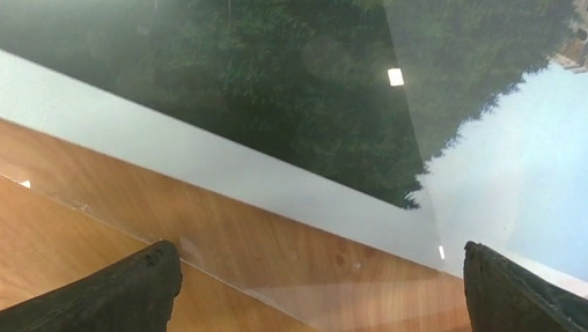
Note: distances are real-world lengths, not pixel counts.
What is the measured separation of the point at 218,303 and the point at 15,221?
6.2 centimetres

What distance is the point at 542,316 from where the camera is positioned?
0.282 ft

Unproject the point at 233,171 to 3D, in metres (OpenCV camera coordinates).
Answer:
(-0.018, 0.002, 0.152)

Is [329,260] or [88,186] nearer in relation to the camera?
[88,186]

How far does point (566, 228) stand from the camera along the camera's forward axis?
7.37 inches

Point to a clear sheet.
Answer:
(306, 279)

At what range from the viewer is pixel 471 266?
0.452 ft

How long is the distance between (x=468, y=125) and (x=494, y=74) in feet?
0.064

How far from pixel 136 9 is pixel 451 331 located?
0.155 meters

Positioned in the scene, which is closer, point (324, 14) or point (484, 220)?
point (324, 14)

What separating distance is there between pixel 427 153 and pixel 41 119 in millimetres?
115

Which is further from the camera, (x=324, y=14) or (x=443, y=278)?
(x=443, y=278)

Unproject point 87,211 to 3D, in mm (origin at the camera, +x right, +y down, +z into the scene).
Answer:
(-58, 13, 146)

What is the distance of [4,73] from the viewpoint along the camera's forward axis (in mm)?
133

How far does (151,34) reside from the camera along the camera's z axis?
140 millimetres

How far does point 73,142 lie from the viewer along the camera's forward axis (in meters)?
0.142

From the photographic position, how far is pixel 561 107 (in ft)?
0.577

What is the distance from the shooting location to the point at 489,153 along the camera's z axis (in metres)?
0.172
